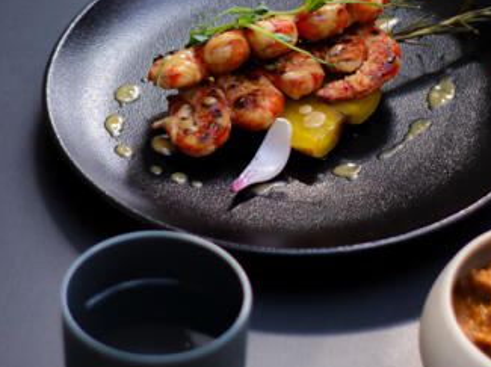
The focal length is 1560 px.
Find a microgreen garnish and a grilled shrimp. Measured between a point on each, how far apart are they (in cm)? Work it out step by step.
Microgreen garnish: at (268, 12), depth ≈ 86.4 cm
Grilled shrimp: at (369, 68), depth ≈ 84.1 cm
Difference in the image plane ≈ 6.2 cm
Depth difference = 86.4 − 84.1 = 2.3 cm
Total distance = √(difference in the image plane² + depth difference²) = √(6.2² + 2.3²) = 6.6 cm
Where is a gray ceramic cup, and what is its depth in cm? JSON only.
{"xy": [156, 355], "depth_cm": 62.1}
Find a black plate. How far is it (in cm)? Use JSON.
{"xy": [308, 185], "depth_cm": 79.2}
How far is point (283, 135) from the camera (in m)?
0.808
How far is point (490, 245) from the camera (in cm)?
67.2
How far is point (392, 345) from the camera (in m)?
0.712
